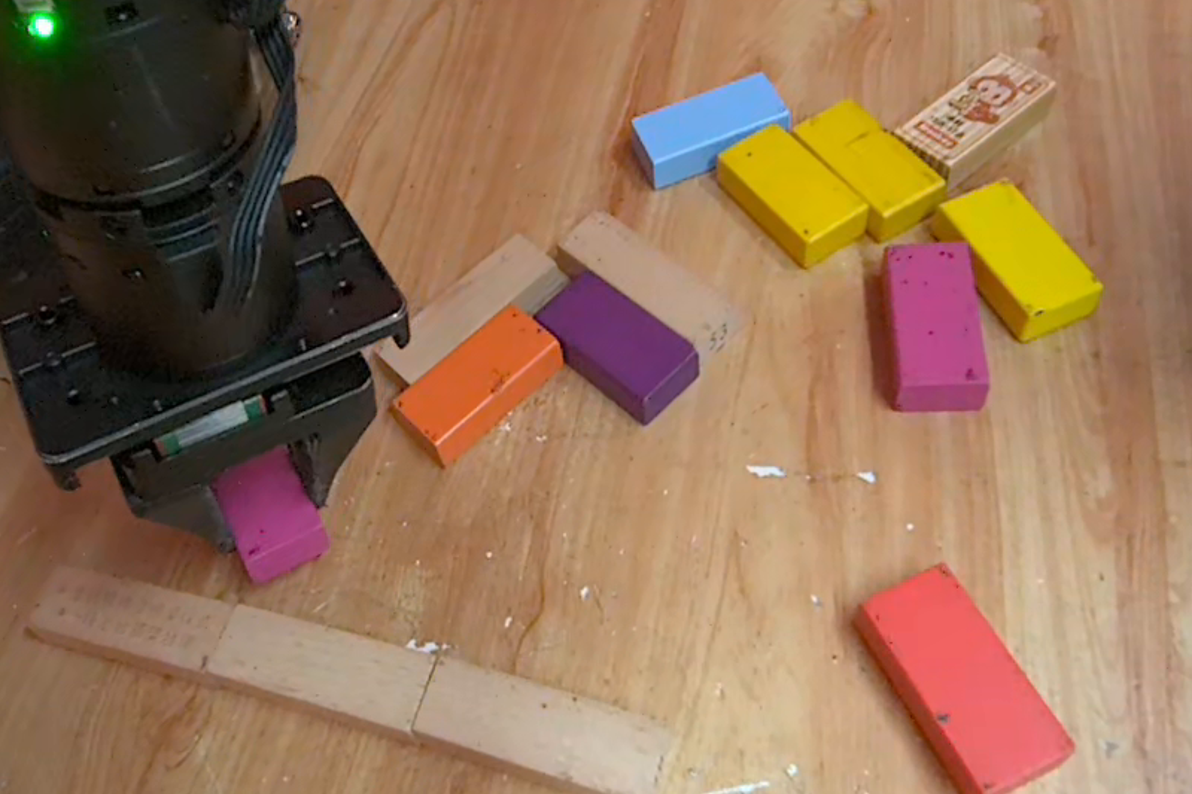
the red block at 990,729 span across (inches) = 1.3
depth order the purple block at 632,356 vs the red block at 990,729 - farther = purple block
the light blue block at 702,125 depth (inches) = 16.6
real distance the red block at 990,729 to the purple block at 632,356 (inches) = 6.4
